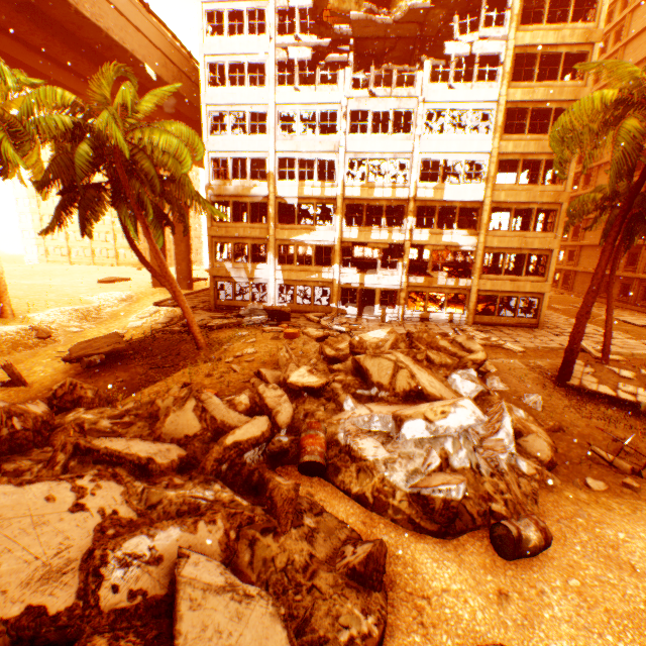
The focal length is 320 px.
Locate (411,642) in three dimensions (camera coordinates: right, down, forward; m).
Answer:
(1.14, 4.11, 4.15)

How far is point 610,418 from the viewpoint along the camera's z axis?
10383mm

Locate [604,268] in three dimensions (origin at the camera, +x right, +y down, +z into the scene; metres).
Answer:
(10.73, -2.06, 12.33)

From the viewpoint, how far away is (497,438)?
7.89m

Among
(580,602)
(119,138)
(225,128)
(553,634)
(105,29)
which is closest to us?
(553,634)

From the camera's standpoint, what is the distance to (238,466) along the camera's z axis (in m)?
5.65

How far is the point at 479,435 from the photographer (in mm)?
8070

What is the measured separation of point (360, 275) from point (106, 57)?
21.3 m

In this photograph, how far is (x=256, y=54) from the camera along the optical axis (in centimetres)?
2173

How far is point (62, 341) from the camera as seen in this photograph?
20266mm

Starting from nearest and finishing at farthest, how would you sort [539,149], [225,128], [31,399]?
[31,399] → [539,149] → [225,128]

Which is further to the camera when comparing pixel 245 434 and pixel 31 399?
pixel 31 399

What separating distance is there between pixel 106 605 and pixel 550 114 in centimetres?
2885

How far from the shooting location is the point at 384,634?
4.12 metres

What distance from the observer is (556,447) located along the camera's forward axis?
8.89 meters

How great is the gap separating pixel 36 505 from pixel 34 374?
16297 millimetres

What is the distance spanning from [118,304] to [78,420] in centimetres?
2787

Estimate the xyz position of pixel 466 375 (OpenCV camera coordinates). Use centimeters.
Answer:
(488, 180, 1097)

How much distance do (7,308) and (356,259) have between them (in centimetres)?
3830

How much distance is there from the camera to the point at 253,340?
15234 millimetres

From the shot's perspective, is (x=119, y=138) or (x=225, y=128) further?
(x=225, y=128)

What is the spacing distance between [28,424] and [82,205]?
11.9m

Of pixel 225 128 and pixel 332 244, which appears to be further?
pixel 225 128
